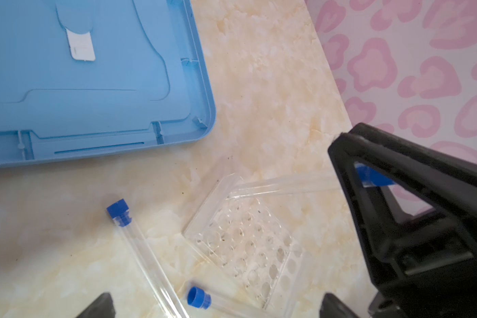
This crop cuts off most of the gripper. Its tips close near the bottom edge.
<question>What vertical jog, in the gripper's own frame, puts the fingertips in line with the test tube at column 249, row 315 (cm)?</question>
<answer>15.2 centimeters down</answer>
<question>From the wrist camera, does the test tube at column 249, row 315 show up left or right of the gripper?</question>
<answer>right</answer>
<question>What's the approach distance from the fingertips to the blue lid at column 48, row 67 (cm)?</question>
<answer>14.9 centimeters</answer>
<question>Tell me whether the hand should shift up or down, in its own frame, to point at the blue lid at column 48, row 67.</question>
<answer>up</answer>
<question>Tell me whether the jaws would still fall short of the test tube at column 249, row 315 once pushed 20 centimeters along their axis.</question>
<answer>no</answer>
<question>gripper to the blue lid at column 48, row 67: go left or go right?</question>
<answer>left</answer>
